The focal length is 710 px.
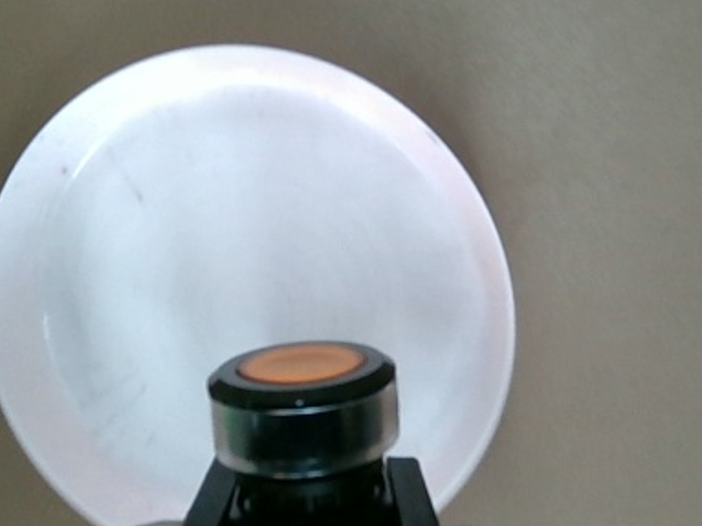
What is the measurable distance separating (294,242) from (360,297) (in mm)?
29

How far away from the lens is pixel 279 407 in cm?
12.1

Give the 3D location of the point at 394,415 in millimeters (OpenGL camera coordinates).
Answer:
(8, -29, -134)

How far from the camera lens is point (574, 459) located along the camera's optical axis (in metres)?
0.253

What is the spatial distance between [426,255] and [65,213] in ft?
0.422

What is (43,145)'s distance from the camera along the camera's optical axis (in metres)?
0.243

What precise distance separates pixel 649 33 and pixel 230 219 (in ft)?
0.499

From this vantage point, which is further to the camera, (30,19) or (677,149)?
(30,19)

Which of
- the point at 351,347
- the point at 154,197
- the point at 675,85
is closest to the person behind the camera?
the point at 351,347

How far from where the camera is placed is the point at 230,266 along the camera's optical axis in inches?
9.84

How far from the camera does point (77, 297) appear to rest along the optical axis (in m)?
0.260

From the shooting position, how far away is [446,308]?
0.239m

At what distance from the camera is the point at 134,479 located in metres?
0.265

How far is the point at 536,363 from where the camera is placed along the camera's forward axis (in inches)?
9.77

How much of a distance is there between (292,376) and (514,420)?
14.4 centimetres

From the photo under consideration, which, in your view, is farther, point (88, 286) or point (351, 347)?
point (88, 286)

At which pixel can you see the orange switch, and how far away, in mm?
(305, 413), 120 mm

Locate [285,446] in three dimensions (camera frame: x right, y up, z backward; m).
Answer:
(-0.011, -0.031, -0.120)
